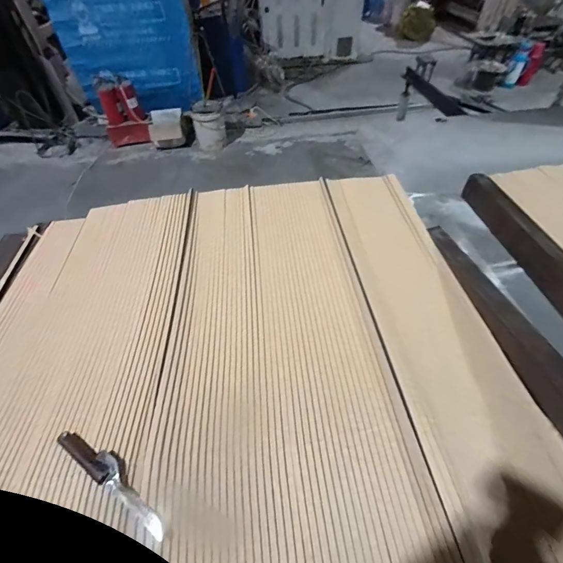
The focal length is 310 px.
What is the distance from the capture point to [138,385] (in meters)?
0.57

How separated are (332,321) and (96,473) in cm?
46.5

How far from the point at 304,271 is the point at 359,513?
0.47m

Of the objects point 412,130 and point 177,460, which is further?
point 412,130

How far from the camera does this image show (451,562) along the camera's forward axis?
1.254 feet

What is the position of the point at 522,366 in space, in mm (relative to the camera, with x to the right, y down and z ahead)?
(403, 143, 524)

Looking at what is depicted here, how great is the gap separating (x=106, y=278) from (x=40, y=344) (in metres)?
0.19

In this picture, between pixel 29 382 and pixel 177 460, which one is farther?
pixel 29 382

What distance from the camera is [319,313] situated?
662 mm

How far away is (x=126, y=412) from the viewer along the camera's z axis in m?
0.54

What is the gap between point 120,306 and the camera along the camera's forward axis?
68.9 centimetres

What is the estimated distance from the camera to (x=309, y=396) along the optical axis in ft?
1.78

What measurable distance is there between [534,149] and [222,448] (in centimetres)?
157.3

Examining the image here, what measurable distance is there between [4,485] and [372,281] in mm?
732

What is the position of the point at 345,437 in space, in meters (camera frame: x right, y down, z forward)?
(0.100, 0.244, 0.492)

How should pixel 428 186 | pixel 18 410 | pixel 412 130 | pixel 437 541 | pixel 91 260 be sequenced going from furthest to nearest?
pixel 412 130, pixel 428 186, pixel 91 260, pixel 18 410, pixel 437 541

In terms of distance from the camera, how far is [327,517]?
17.19 inches

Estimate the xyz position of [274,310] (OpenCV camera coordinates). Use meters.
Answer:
(-0.016, 0.062, 0.675)

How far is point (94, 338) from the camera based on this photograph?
644 millimetres

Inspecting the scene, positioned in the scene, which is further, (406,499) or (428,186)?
(428,186)

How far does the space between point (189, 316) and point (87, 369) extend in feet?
0.70

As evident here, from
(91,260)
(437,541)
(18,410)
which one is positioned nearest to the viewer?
(437,541)

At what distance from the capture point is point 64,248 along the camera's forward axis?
839 millimetres
